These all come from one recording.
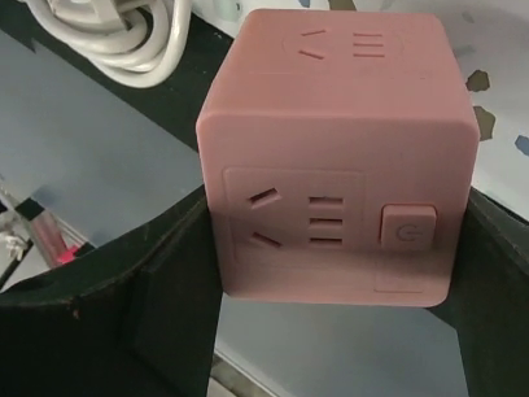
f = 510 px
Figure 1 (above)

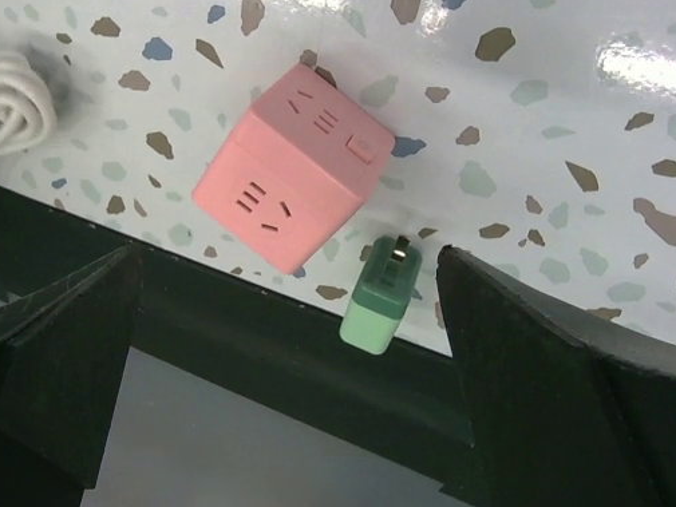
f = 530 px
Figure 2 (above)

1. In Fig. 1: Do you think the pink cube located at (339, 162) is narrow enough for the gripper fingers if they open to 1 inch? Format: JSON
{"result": false}
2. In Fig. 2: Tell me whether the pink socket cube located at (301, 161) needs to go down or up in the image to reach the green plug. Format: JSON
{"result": "down"}
